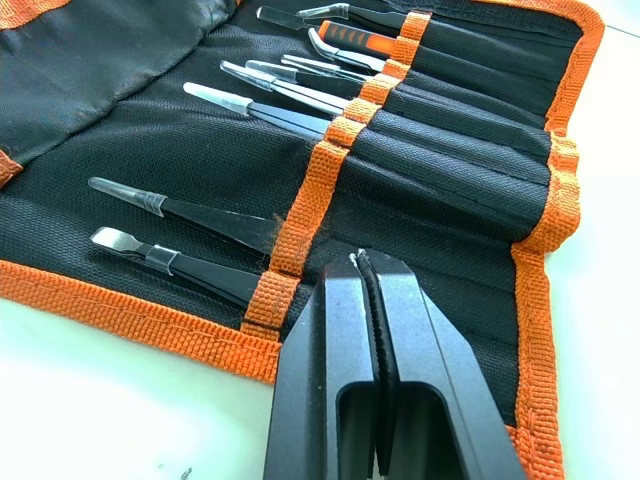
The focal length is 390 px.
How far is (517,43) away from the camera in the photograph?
0.170m

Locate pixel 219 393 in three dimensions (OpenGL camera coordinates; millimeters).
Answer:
(-24, -37, -93)

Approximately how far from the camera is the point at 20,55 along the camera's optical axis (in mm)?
136

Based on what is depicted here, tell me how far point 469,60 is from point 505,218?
0.087 meters

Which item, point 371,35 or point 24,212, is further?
point 371,35

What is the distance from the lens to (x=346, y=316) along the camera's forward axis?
6.8 cm

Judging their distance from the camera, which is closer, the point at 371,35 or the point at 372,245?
the point at 372,245

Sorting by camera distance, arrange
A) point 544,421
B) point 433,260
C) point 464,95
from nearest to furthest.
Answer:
point 544,421, point 433,260, point 464,95

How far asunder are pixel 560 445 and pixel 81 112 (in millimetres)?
167

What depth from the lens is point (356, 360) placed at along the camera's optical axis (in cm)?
6.1

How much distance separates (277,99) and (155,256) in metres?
0.072

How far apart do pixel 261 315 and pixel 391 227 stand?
0.149ft

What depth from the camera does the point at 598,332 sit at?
106 mm

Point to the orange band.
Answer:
[329, 150]

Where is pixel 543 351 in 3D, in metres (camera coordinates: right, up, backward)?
(0.057, -0.029, -0.100)

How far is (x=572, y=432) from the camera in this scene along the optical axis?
9.2 cm

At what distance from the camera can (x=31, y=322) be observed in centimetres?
9.9

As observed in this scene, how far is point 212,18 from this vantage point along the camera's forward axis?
17.1cm
